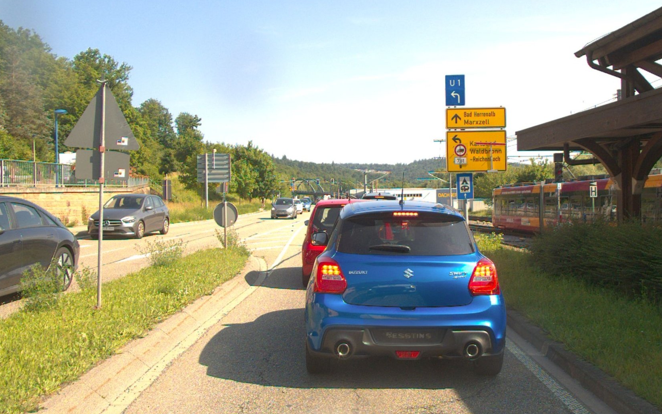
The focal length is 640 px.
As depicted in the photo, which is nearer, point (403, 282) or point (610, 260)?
point (403, 282)

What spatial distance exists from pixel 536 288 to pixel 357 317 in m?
5.02

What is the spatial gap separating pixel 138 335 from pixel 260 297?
12.4ft

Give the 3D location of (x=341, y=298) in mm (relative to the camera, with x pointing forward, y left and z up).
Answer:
(5260, -90, -707)

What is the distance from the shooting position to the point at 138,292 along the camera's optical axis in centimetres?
872

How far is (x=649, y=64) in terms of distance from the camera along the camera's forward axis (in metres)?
12.0

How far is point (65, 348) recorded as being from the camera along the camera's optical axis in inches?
223

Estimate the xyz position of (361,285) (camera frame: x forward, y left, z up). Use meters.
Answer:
(5.25, -0.25, -0.61)

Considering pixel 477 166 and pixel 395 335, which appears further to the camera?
pixel 477 166

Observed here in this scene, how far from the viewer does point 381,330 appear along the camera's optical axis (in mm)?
5097

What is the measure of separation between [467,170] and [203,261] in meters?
9.54

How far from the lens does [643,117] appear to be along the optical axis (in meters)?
9.39

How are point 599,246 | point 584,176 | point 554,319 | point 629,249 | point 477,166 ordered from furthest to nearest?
point 584,176 > point 477,166 > point 599,246 > point 629,249 > point 554,319

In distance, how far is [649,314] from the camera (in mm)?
7175

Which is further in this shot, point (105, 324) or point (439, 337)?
point (105, 324)

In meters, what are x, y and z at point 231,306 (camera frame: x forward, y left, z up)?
(9.18, 1.40, -1.34)

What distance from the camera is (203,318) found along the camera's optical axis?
8.10m

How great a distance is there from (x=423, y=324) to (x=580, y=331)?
87.0 inches

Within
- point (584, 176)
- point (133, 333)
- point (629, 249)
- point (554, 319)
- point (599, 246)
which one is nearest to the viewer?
point (133, 333)

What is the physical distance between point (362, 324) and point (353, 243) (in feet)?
4.70

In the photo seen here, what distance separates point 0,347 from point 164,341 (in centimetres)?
147

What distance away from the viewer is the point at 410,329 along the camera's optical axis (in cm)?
520

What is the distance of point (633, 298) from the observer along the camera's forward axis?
8793 millimetres
